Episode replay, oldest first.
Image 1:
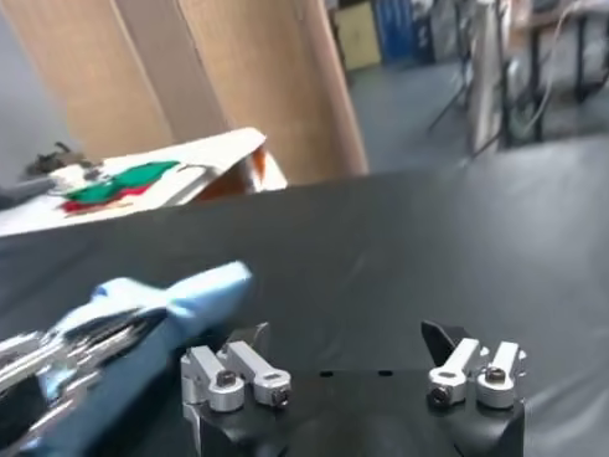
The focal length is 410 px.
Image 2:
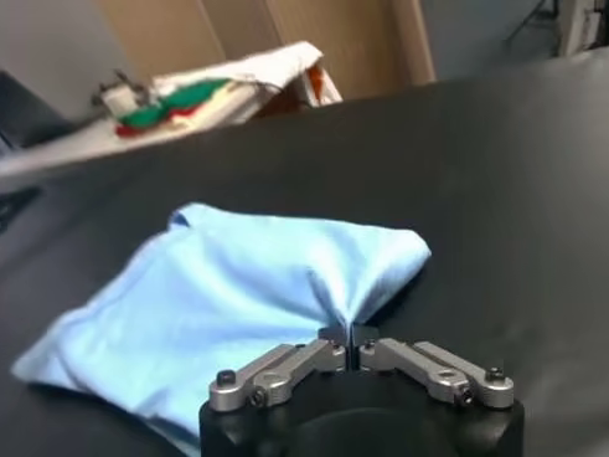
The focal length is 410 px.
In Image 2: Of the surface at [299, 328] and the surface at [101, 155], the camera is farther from the surface at [101, 155].
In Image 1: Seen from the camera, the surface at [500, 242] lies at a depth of 39.1 centimeters.
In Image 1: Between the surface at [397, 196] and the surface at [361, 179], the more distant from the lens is the surface at [361, 179].
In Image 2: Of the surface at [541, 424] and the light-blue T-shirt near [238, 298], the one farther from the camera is the light-blue T-shirt near [238, 298].
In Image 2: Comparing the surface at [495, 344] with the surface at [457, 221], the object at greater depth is the surface at [457, 221].
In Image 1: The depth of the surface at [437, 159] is 280.5 centimeters.
